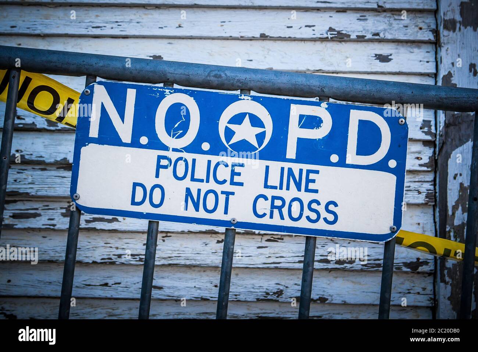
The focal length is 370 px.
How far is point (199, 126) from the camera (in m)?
0.71
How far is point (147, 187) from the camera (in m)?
0.71
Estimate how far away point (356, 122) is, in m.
0.72
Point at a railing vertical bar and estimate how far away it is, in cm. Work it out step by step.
Pixel: (71, 251)
Edges: (64, 318), (89, 75)
Size in the image = √((89 - 64)² + (318 - 75)²) = 244 px
Physical size ≈ 45.0 cm
Distance from the camera = focal length × physical size / size in the image = 370 × 45.0 / 244 = 68.2 cm
